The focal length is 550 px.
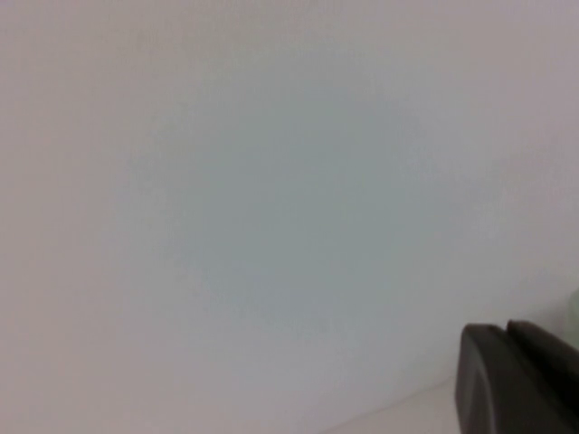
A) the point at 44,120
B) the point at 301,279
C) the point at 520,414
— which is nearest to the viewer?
the point at 520,414

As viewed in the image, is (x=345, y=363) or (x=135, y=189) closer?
(x=135, y=189)

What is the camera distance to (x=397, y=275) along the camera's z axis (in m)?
0.52

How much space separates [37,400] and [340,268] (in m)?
0.29

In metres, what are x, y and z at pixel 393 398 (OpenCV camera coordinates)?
(0.107, 0.186, 0.582)

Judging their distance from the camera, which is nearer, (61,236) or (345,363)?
(61,236)

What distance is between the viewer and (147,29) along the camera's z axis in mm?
357

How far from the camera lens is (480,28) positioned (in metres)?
0.41

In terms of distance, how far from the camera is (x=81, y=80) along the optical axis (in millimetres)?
364

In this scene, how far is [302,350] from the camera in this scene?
53.1 centimetres

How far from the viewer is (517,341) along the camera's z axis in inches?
4.02

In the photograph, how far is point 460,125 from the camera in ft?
1.47

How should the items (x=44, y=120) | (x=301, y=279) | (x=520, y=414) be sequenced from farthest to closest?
(x=301, y=279)
(x=44, y=120)
(x=520, y=414)

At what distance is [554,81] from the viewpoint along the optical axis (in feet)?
1.48

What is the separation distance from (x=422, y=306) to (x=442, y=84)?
8.70 inches

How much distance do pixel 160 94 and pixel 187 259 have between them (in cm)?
14.4

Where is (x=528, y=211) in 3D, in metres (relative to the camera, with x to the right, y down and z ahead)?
(0.217, -0.010, 0.509)

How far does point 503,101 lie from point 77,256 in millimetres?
361

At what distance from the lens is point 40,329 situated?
45.8cm

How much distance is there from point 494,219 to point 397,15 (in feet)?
0.70

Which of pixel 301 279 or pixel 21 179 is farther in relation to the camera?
pixel 301 279

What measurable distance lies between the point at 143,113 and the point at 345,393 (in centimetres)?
34.7

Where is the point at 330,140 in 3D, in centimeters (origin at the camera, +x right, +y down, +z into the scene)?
(3.0, -6.3, 42.7)
